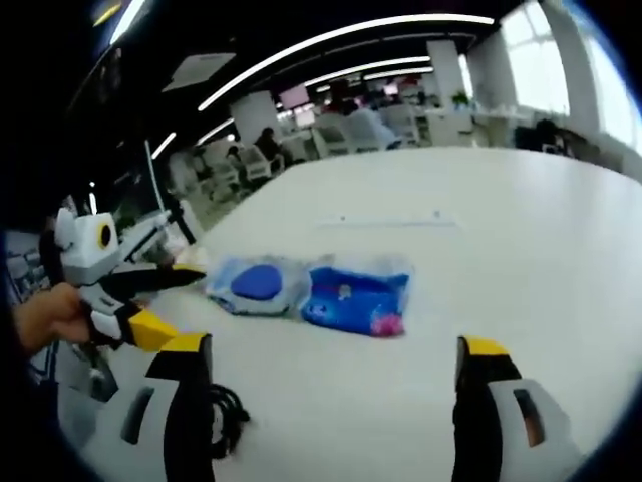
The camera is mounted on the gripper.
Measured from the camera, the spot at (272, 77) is 3.906 metres away.
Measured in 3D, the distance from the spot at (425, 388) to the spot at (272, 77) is 5.877 metres.
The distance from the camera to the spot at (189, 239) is 0.714 metres.
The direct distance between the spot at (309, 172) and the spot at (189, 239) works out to 0.580 metres.
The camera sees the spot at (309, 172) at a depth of 0.879 metres.
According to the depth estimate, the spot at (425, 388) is 0.157 metres from the camera.
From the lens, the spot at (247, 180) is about 3.322 metres away.
